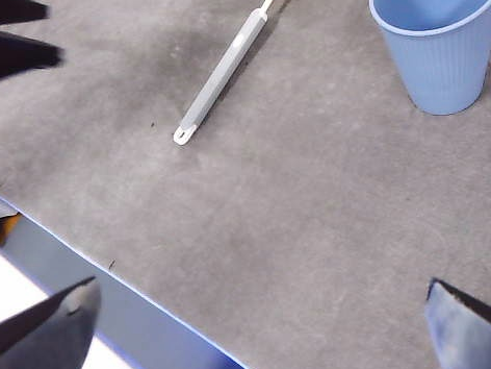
Prompt: Horizontally speaking, is the cup brush at (237, 50) right of the tool tip?
Response: no

